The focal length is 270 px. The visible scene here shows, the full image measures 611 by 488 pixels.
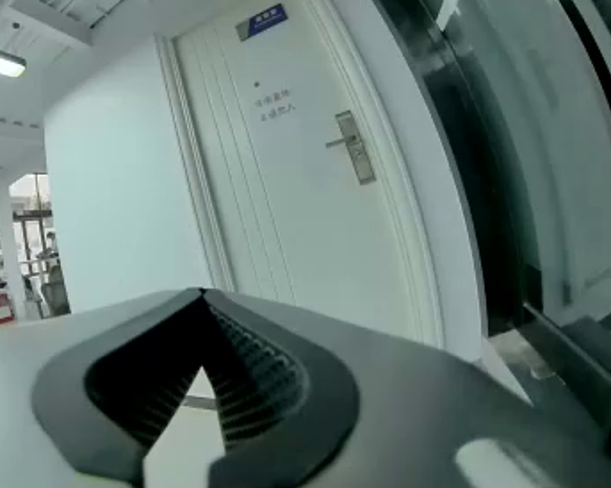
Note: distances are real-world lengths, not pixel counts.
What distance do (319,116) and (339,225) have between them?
523 mm

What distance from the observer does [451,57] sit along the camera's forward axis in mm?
905

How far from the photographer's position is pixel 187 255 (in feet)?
4.78

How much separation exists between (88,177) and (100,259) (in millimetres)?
638

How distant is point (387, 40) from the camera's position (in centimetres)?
104.7

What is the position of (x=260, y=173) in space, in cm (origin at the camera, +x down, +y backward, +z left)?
(-35.1, -133.0, 21.7)

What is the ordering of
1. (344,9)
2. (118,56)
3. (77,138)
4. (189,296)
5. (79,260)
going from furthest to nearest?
(79,260) → (77,138) → (118,56) → (344,9) → (189,296)

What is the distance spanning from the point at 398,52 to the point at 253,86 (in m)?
0.74

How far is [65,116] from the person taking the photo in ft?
4.79

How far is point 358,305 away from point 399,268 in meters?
0.26

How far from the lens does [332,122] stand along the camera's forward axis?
3.972 feet

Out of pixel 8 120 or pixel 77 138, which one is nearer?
pixel 77 138

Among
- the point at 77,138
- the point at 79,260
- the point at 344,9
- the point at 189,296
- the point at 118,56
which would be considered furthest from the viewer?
the point at 79,260

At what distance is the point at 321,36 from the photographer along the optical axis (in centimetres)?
110.1

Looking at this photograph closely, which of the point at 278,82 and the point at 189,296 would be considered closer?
the point at 189,296

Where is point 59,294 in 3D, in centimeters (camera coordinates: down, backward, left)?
(63.9, -185.5, 212.1)

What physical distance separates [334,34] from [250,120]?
608mm

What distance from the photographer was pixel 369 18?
3.372ft

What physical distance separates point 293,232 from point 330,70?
0.82 meters

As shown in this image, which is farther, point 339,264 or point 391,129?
point 339,264

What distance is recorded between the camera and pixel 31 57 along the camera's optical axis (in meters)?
1.16

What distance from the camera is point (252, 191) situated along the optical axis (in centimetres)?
135.9

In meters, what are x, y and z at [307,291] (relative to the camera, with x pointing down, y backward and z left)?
(0.233, -1.413, -0.012)
